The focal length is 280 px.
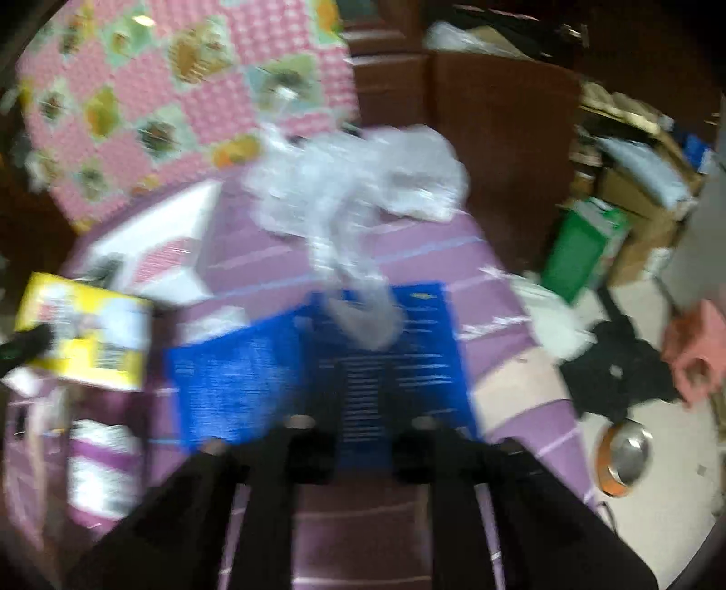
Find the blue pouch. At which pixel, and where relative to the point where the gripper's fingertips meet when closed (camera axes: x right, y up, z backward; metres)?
[318, 363], offset (-0.024, 0.001, -0.023)

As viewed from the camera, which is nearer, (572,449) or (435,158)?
(572,449)

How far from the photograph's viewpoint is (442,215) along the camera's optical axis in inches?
9.05

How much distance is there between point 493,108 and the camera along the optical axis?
15.71 inches

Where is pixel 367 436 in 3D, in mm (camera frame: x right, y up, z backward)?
(4, -68, -127)

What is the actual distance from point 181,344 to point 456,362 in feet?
0.646

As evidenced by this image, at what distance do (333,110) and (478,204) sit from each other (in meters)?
0.390

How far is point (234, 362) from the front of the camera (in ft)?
0.515

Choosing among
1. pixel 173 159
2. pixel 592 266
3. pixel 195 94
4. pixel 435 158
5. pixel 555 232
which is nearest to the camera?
pixel 435 158

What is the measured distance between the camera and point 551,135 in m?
0.440

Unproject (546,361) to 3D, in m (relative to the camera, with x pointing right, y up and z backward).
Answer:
(0.112, -0.037, -0.137)

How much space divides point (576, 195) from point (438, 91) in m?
0.747

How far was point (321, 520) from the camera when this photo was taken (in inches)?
4.07

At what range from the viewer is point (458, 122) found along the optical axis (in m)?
0.423

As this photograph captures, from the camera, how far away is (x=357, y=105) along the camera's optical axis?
39.8 cm

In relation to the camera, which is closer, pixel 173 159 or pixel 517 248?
pixel 173 159

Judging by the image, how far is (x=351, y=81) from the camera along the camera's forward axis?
14.04 inches

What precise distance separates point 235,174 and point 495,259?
40.5 cm
